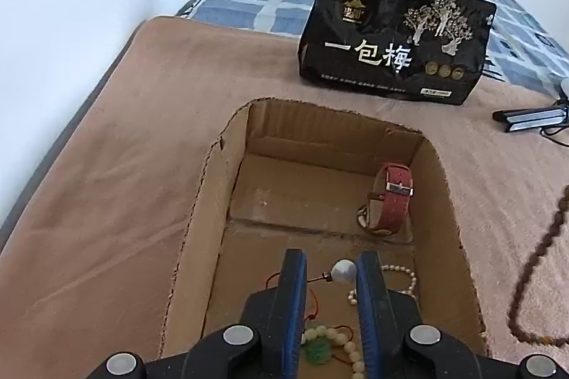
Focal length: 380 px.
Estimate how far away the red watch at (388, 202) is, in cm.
28.4
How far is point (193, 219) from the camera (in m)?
0.22
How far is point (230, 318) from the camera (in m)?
0.23
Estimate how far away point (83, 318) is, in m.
0.20
